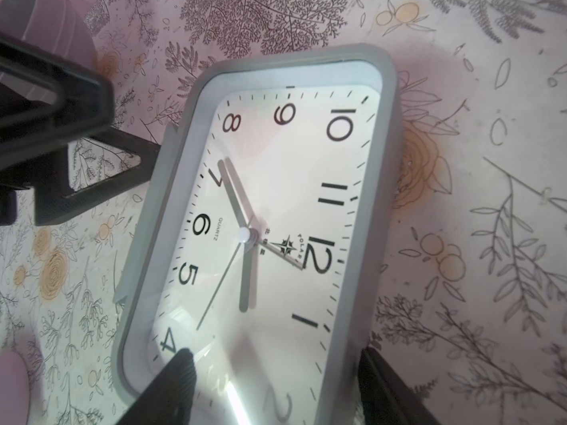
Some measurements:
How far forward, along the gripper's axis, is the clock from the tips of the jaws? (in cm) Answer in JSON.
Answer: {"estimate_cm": 3.1}
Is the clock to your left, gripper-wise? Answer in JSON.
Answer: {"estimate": true}
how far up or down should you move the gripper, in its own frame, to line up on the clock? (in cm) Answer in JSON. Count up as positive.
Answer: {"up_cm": 0.9}
